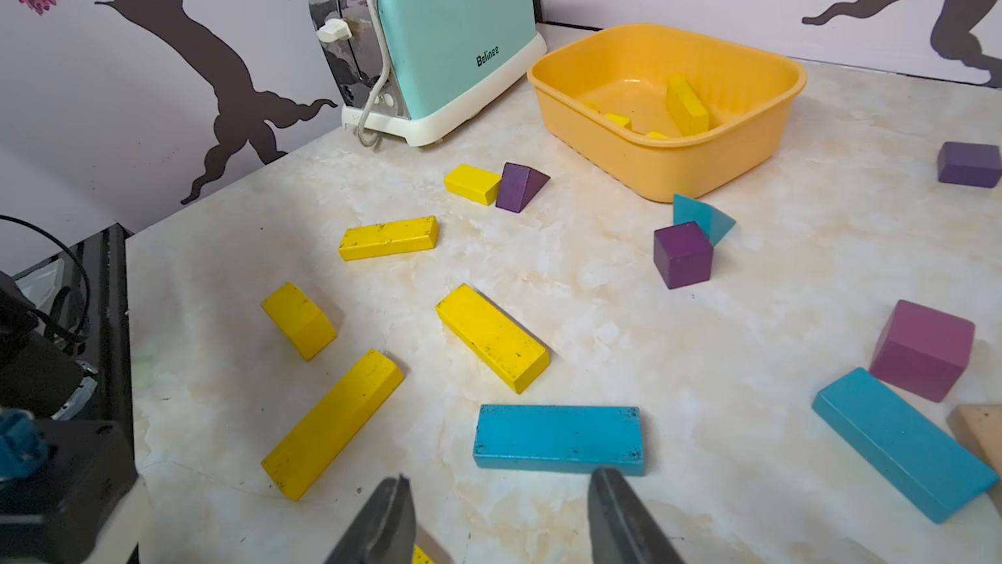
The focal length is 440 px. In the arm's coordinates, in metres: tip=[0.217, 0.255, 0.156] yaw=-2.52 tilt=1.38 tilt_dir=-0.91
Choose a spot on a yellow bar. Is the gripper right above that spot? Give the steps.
Yellow bar: at (405, 235)
Where the gripper would land: below the image
Gap right in the image ~ -0.115 m
Gap up in the image ~ 0.279 m
Image right, in the arm's axes = (cos(yaw), sin(yaw)) = (cos(-2.52), sin(-2.52)) = (-0.813, -0.582)
Image up, in the arm's axes = (-sin(yaw), cos(yaw)) = (0.582, -0.813)
Move = gap right * image right + gap up * image up = -0.115 * (-0.813, -0.582) + 0.279 * (0.582, -0.813) = (0.256, -0.160) m
Target = tip + move = (0.217, 0.255) + (0.256, -0.160) = (0.473, 0.095) m
Distance to move = sqrt(0.256**2 + (-0.160)**2) = 0.302 m
Lined up (within 0.02 m)? 0.302 >= 0.02, so no
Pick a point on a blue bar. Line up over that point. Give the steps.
Blue bar: at (570, 439)
Where the gripper would land: below the image
Gap right in the image ~ 0.011 m
Gap up in the image ~ 0.084 m
Image right, in the arm's axes = (cos(yaw), sin(yaw)) = (cos(-2.52), sin(-2.52)) = (-0.813, -0.582)
Image up, in the arm's axes = (-sin(yaw), cos(yaw)) = (0.582, -0.813)
Move = gap right * image right + gap up * image up = 0.011 * (-0.813, -0.582) + 0.084 * (0.582, -0.813) = (0.040, -0.075) m
Target = tip + move = (0.217, 0.255) + (0.040, -0.075) = (0.257, 0.180) m
Distance to move = sqrt(0.040**2 + (-0.075)**2) = 0.085 m
Already lined up (within 0.02 m)? 0.085 >= 0.02, so no
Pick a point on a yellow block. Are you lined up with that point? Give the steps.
Yellow block: at (305, 452)
Where the gripper would land: below the image
Gap right in the image ~ -0.148 m
Gap up in the image ~ 0.095 m
Image right, in the arm's axes = (cos(yaw), sin(yaw)) = (cos(-2.52), sin(-2.52)) = (-0.813, -0.582)
Image up, in the arm's axes = (-sin(yaw), cos(yaw)) = (0.582, -0.813)
Move = gap right * image right + gap up * image up = -0.148 * (-0.813, -0.582) + 0.095 * (0.582, -0.813) = (0.176, 0.009) m
Target = tip + move = (0.217, 0.255) + (0.176, 0.009) = (0.393, 0.264) m
Distance to move = sqrt(0.176**2 + 0.009**2) = 0.176 m
Lined up (within 0.02 m)? 0.176 >= 0.02, so no
